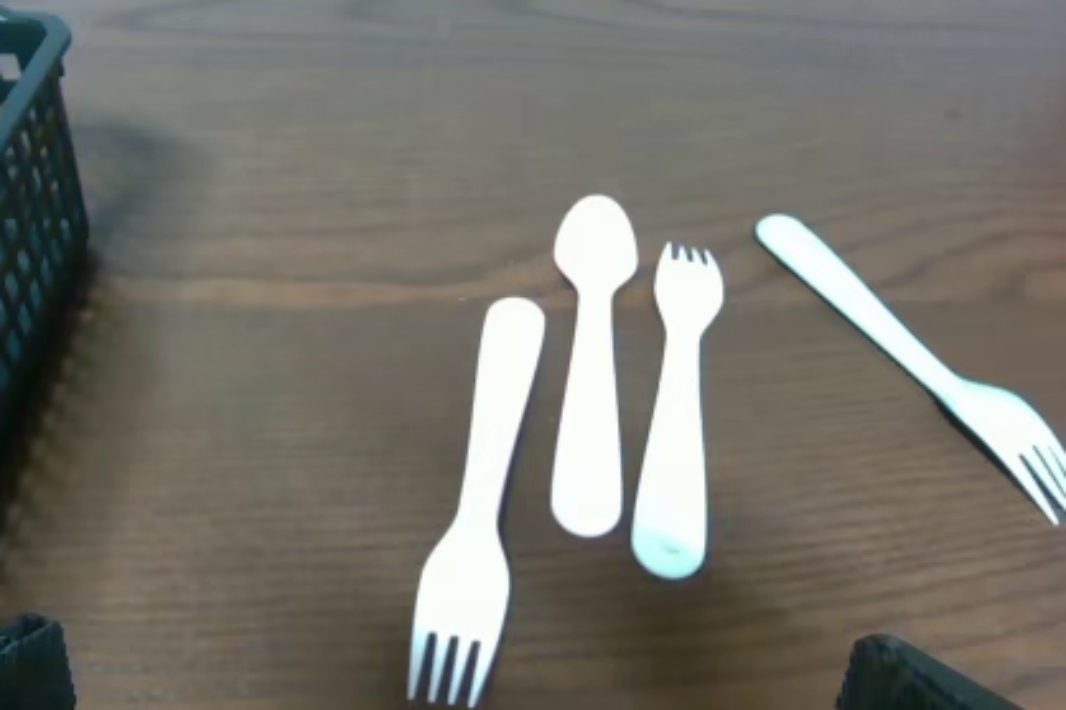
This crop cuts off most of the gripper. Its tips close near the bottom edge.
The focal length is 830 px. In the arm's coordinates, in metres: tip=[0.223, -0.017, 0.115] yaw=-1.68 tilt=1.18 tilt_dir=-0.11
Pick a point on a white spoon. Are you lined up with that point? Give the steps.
White spoon: at (594, 253)
Where the gripper would land if lowered straight down: below the picture
Error right in the picture ~ 0.058 m
Error up in the picture ~ 0.233 m
Picture right, in the arm's axes = (cos(yaw), sin(yaw)) = (cos(-1.68), sin(-1.68)) = (-0.109, -0.994)
Picture up, in the arm's axes = (-sin(yaw), cos(yaw)) = (0.994, -0.109)
Move = error right * picture right + error up * picture up = 0.058 * (-0.109, -0.994) + 0.233 * (0.994, -0.109) = (0.225, -0.083) m
New position = tip + move = (0.223, -0.017) + (0.225, -0.083) = (0.448, -0.100) m
Distance to move = sqrt(0.225**2 + (-0.083)**2) = 0.240 m
Lined up (within 0.02 m)? 0.240 >= 0.02, so no
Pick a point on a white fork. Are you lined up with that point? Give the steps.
White fork: at (672, 494)
Where the gripper would land if lowered straight down: below the picture
Error right in the picture ~ 0.071 m
Error up in the picture ~ 0.115 m
Picture right, in the arm's axes = (cos(yaw), sin(yaw)) = (cos(-1.68), sin(-1.68)) = (-0.109, -0.994)
Picture up, in the arm's axes = (-sin(yaw), cos(yaw)) = (0.994, -0.109)
Move = error right * picture right + error up * picture up = 0.071 * (-0.109, -0.994) + 0.115 * (0.994, -0.109) = (0.107, -0.083) m
New position = tip + move = (0.223, -0.017) + (0.107, -0.083) = (0.330, -0.100) m
Distance to move = sqrt(0.107**2 + (-0.083)**2) = 0.135 m
Lined up (within 0.02 m)? 0.135 >= 0.02, so no
